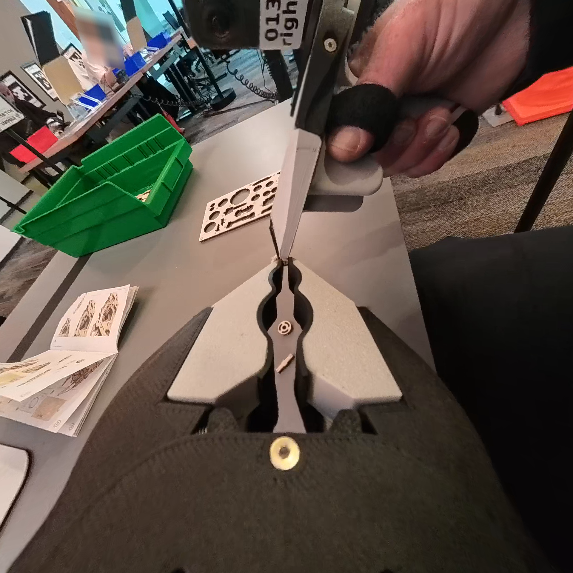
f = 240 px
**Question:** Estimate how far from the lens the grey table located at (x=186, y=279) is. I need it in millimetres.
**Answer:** That's 318 mm.

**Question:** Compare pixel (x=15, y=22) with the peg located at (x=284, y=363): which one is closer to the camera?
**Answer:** Looks like the peg located at (x=284, y=363).

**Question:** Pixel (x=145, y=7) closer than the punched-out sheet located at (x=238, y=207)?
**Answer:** no

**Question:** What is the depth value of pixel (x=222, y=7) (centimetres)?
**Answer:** Approximately 14.6 cm.

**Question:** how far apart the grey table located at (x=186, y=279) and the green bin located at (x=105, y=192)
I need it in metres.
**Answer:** approx 0.186 m

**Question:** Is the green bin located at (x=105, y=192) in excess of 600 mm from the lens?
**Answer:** no

